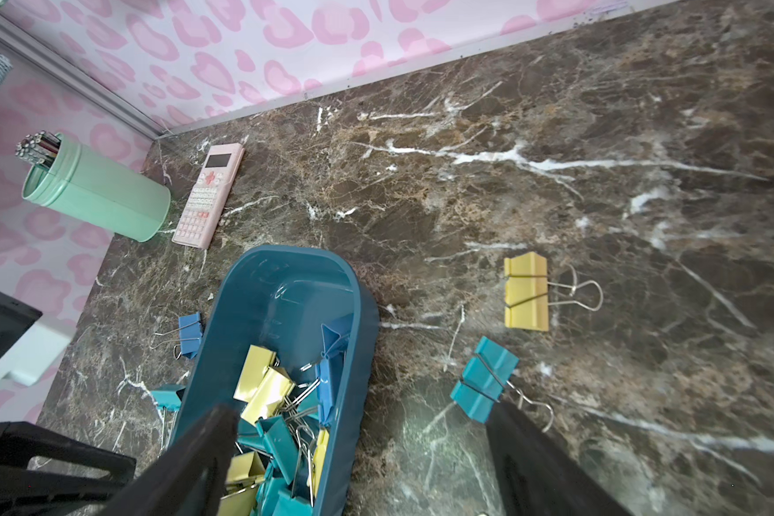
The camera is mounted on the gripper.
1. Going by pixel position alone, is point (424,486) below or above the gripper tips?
Below.
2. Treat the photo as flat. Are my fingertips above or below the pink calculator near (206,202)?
Below.
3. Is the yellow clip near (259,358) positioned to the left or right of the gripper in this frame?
Left.
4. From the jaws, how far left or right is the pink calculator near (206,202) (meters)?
Left 0.234 m.
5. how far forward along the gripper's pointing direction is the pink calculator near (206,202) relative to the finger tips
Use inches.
Roughly 14.7 in.
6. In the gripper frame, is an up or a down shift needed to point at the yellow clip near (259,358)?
Down.
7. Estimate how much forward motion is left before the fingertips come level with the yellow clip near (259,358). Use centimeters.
Roughly 16.6 cm.
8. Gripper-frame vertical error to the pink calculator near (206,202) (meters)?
Down 0.051 m.
